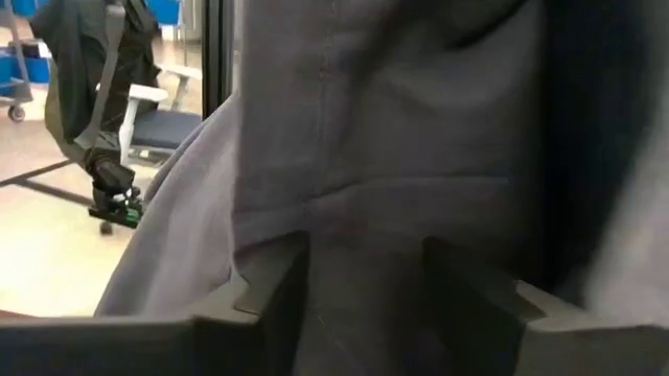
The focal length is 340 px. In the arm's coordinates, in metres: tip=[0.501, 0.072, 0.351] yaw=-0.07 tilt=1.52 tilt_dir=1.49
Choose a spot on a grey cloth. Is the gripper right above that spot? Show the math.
Grey cloth: pixel (355, 157)
Spot straight below the gripper: (368, 247)
Error right in the image ≈ -0.009 m
Error up in the image ≈ 0.002 m
Image right, in the arm's axes = (cos(yaw), sin(yaw)) = (cos(-0.07), sin(-0.07)) = (0.998, -0.070)
Image up, in the arm's axes = (-sin(yaw), cos(yaw)) = (0.070, 0.998)
Move = error right * image right + error up * image up = -0.009 * (0.998, -0.070) + 0.002 * (0.070, 0.998) = (-0.009, 0.003) m
Target = tip + move = (0.501, 0.072) + (-0.009, 0.003) = (0.492, 0.075) m
Length of the move = sqrt((-0.009)^2 + 0.003^2) = 0.009 m
Lined up (within 0.02 m)? 0.009 < 0.02, so yes
